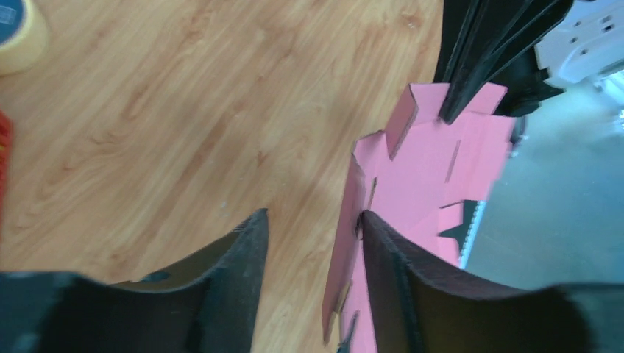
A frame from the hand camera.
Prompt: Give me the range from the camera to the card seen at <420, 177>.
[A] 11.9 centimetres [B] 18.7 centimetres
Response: [B]

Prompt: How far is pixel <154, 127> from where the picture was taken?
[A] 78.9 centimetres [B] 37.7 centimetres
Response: [B]

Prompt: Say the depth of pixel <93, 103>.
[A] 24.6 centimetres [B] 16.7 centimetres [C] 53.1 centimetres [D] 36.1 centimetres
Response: [D]

